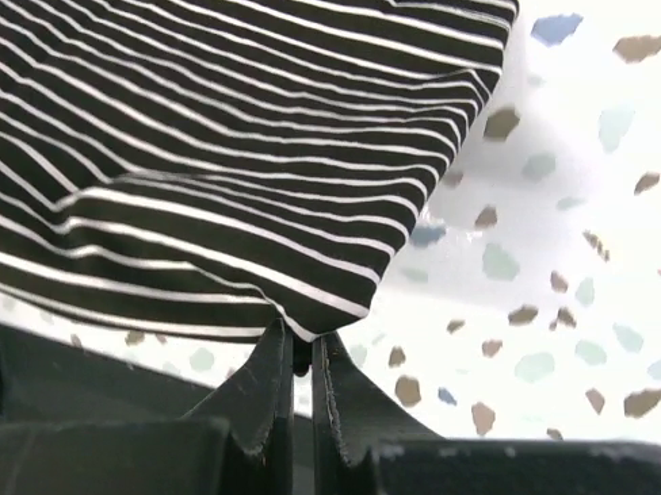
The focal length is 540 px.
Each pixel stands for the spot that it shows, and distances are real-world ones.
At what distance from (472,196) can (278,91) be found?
101 millimetres

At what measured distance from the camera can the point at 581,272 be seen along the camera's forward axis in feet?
0.798

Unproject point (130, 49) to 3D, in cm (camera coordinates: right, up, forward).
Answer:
(-7.9, 7.9, 21.0)

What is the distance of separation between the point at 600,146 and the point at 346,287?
0.154 meters

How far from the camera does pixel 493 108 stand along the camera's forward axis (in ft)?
0.772

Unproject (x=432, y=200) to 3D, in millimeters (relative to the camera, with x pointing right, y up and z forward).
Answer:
(48, 22, 254)

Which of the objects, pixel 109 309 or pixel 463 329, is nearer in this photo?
pixel 109 309

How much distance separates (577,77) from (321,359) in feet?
0.582

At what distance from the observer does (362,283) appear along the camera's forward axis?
0.431ft

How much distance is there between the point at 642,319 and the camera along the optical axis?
24.1 centimetres

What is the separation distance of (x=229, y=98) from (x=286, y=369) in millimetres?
132

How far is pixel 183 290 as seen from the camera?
0.139 metres

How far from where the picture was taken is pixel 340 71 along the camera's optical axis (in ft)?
0.708

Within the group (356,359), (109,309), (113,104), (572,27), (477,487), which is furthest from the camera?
(356,359)

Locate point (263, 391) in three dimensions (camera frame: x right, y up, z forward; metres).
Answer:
(-0.012, -0.025, 0.090)

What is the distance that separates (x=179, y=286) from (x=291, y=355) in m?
0.041

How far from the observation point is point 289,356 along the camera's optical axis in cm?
11.3

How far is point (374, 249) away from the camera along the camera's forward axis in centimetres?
14.0

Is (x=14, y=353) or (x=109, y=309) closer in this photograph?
(x=109, y=309)

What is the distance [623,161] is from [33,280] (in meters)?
0.224

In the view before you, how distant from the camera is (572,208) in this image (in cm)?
23.7

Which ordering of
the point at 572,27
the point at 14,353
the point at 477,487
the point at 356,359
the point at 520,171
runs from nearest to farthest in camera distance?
the point at 477,487
the point at 572,27
the point at 520,171
the point at 356,359
the point at 14,353

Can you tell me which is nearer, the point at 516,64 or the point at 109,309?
the point at 109,309
